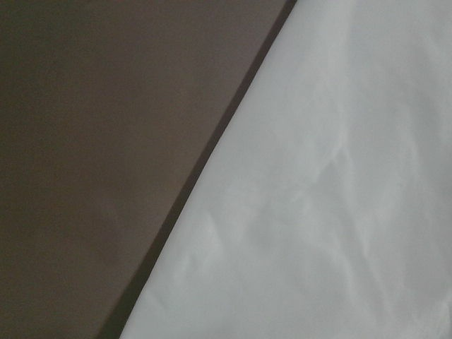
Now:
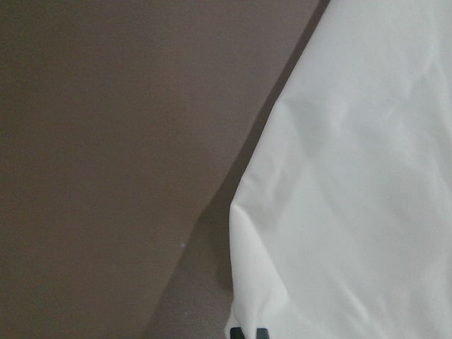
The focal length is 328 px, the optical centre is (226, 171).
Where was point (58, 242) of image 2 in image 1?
out of view
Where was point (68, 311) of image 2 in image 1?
out of view
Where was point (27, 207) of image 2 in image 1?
out of view
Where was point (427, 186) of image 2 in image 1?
[340, 276]
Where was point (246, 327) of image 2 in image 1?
out of view
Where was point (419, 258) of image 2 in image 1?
out of view
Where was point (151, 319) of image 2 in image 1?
out of view
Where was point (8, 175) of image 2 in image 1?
out of view
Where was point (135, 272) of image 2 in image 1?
out of view
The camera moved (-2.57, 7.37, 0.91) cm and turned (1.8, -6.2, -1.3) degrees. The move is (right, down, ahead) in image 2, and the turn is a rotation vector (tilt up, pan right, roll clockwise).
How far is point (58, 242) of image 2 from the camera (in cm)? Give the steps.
Match in image 1: out of view, so can't triangulate
Depth by eye ≈ 18.3 cm
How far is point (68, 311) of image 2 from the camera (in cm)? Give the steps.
Match in image 1: out of view, so can't triangulate
Depth by eye ≈ 18.4 cm
